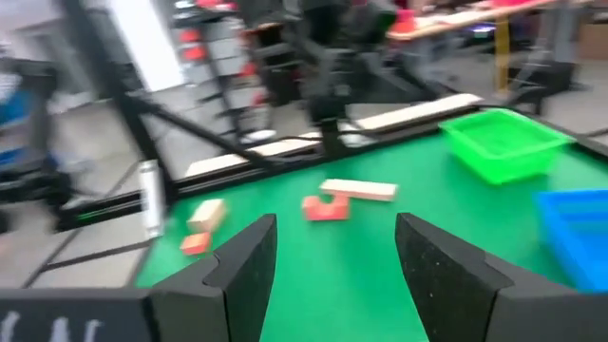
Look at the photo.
Relative to the jaws, the side-to-side position of the blue basket @ (x=573, y=209) is 28.7 cm to the right.
Only counting the approach direction, the red block @ (x=319, y=212) is forward of the fingertip plane by 33.0 cm.
